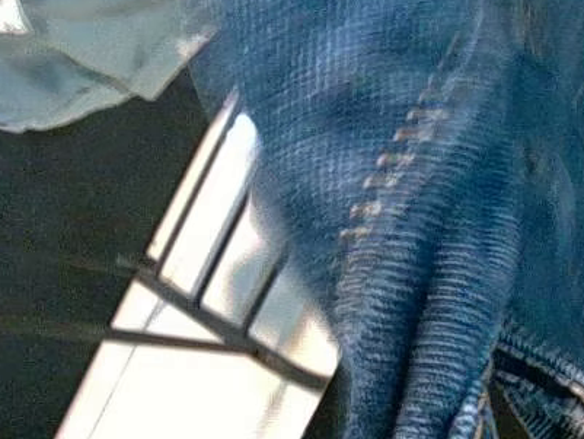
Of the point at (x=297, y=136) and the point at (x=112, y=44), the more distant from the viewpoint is the point at (x=112, y=44).
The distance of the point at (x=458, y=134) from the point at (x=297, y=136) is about two centimetres.
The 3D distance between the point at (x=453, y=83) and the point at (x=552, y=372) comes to four centimetres.
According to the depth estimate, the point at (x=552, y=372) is eight centimetres from the camera.
